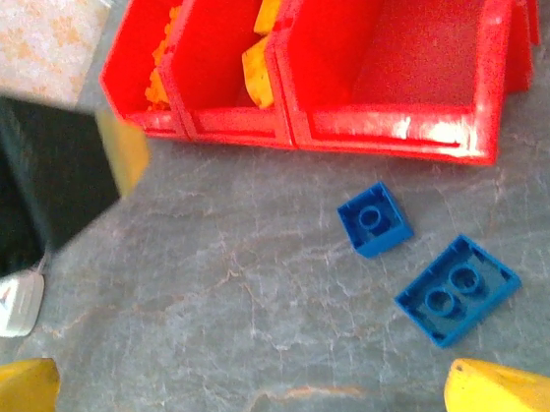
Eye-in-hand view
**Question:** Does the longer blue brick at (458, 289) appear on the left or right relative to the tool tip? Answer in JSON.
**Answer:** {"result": "right"}

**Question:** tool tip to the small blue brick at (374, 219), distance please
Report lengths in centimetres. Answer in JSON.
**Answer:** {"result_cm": 16.3}

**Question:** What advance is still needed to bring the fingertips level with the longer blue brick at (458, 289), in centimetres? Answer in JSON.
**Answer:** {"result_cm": 8.6}

